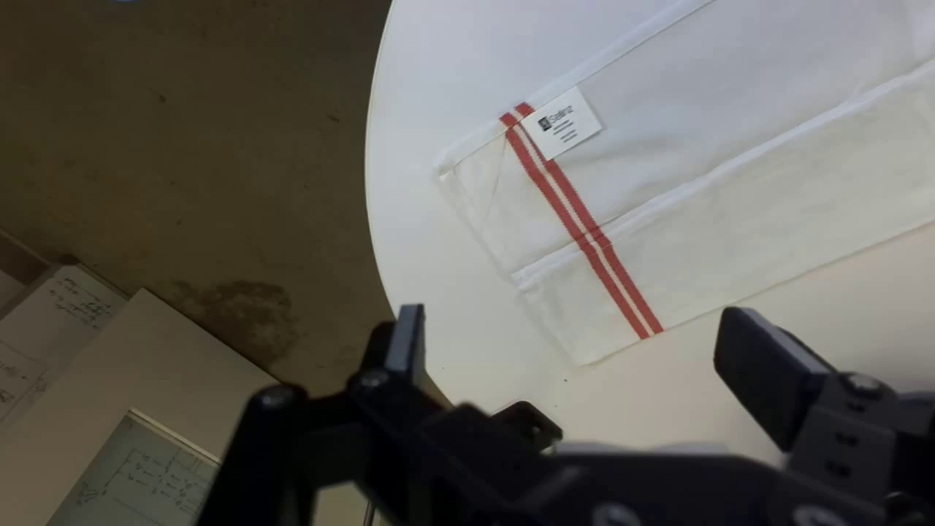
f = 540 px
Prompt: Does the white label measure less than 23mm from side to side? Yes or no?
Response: no

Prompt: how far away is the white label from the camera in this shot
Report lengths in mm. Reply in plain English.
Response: In this image, the depth of the white label is roughly 429mm.

